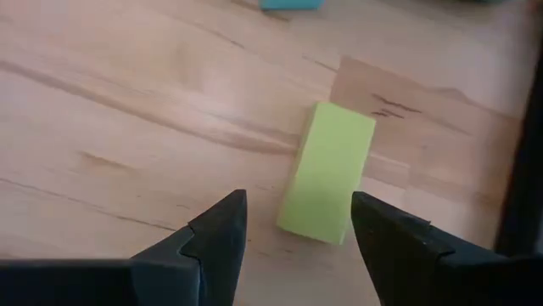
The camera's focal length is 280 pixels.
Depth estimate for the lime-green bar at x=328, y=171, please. It's 4.7 inches away.
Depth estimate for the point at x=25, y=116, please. It's 5.3 inches away.
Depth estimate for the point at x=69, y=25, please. It's 5.4 inches away.
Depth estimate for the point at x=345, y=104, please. It's 5.4 inches away.
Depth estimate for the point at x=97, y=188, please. It's 5.2 inches away.
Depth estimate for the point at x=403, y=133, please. It's 5.4 inches away.
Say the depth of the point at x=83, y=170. I'd say 5.2 inches.
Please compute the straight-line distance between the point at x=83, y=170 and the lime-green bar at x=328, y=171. Roughly 4.7 inches.
